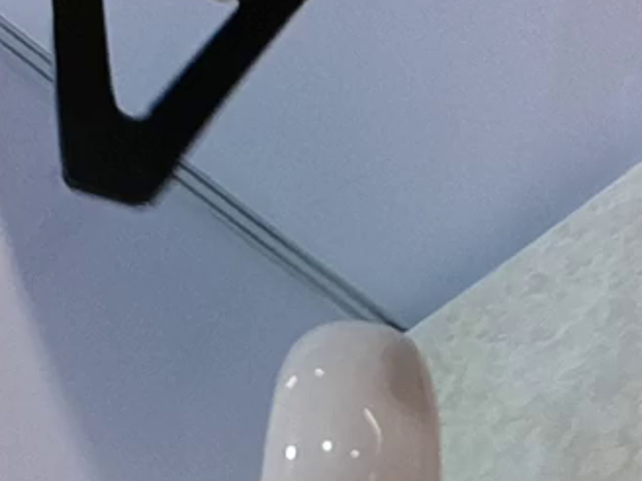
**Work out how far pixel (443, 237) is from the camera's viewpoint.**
It's roughly 95.5 cm from the lens.

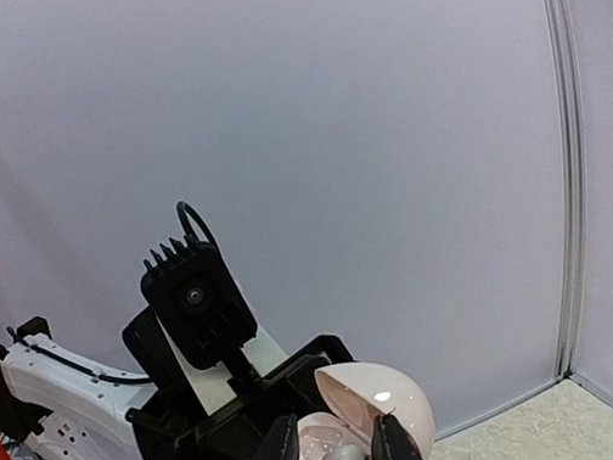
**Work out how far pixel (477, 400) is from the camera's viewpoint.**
It's roughly 71.3 cm from the lens.

